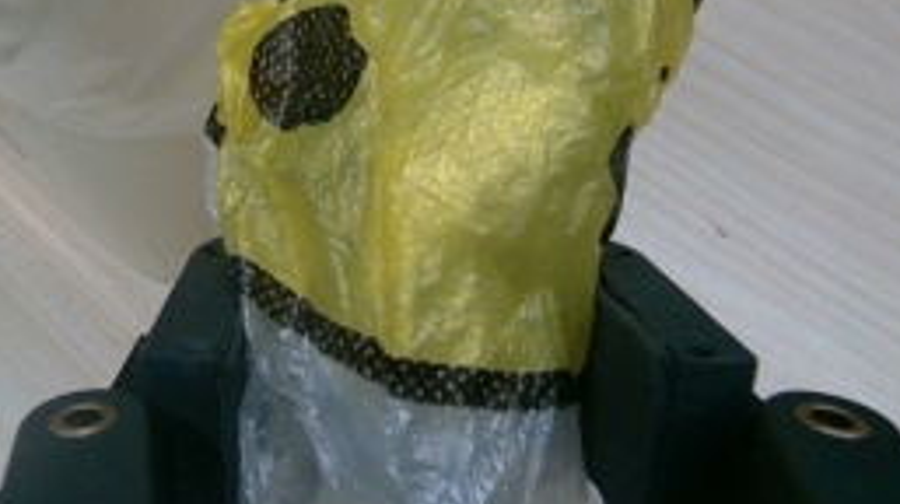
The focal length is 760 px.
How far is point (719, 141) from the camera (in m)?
0.26
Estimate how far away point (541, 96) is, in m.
0.08
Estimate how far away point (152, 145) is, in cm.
17.1
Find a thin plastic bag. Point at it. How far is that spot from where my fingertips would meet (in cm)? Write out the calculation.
Where the fingertips would meet: at (402, 281), depth: about 11.2 cm
Thin plastic bag: at (450, 71), depth: about 7.8 cm
Ahead = object depth - fingertip depth = 7.8 - 11.2 = -3.4 cm
Right of the fingertips: about 0.2 cm
Down from the fingertips: about -2.4 cm
Total distance = sqrt(ahead^2 + right^2 + down^2) = sqrt((-3.4)^2 + 0.2^2 + (-2.4)^2) = 4.2 cm
